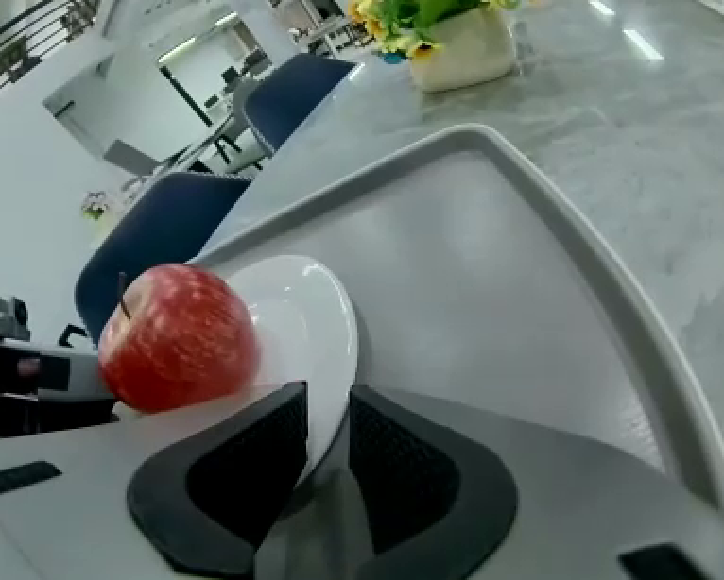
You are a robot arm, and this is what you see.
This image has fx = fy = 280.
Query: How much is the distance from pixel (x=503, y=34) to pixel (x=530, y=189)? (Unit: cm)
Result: About 21.4 cm apart.
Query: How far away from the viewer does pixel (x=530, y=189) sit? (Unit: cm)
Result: That's 13.3 cm.
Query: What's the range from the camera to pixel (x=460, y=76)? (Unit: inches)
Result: Somewhere near 9.5 in.
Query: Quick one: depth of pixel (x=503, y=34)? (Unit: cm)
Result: Pixel (x=503, y=34) sits about 20.3 cm away.
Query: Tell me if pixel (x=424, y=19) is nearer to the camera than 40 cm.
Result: Yes
